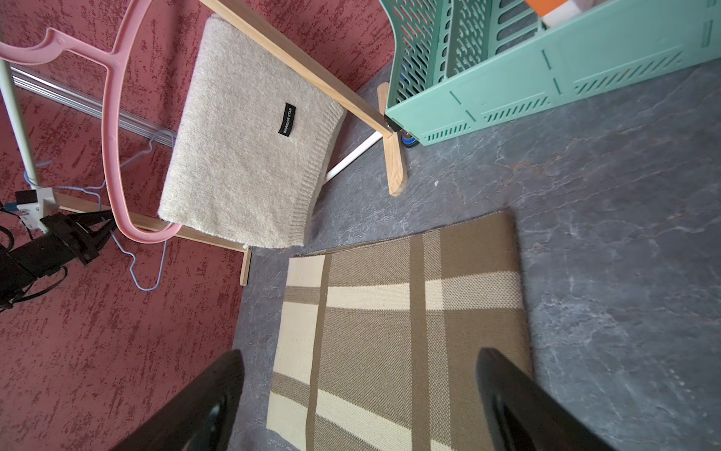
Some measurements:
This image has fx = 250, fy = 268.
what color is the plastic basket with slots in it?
mint green
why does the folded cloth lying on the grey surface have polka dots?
it doesn't have polka dots, it has a pattern of wide brown and cream stripes.
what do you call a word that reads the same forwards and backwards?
it's called a palindrome, like 'level'.
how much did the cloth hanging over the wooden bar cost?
i can't tell its price from a photo.
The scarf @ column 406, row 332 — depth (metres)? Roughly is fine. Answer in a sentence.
From the viewpoint of this photo, the scarf @ column 406, row 332 is 0.31m away.
